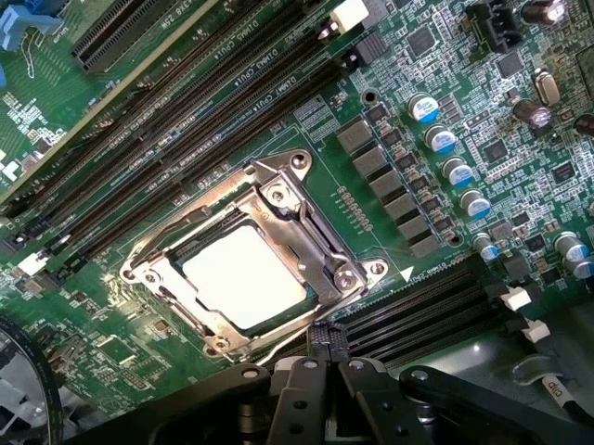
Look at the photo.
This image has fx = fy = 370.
Tell me if the cpu near 243,276 is farther away than point 315,13. Yes or no?
Yes.
Tell me if point 549,193 is farther away than point 569,62. Yes or no?
Yes.
Tell me if the green motherboard near 445,84 is farther away than point 411,245. Yes or no?
No.
Tell me if point 63,195 is farther away than point 450,100. Yes or no?
Yes.
Camera distance of point 393,287?
The camera is 15.6 centimeters from point 393,287.
Taking depth into account, what's the distance between the green motherboard near 445,84 and the cpu near 243,276?
~10.1 centimeters
